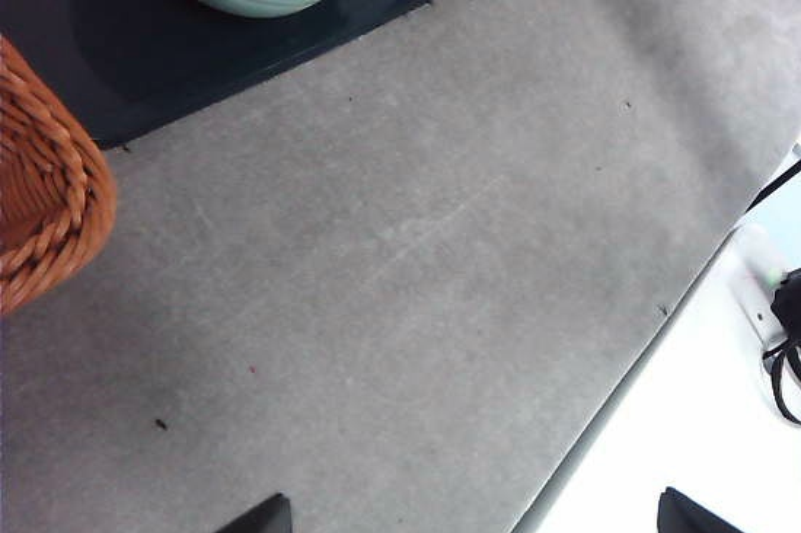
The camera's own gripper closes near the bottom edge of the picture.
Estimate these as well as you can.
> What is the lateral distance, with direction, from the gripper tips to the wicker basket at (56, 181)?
0.14 m left
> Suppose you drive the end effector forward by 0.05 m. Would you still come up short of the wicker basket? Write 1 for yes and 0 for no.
1
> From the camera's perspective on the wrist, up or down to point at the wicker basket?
up
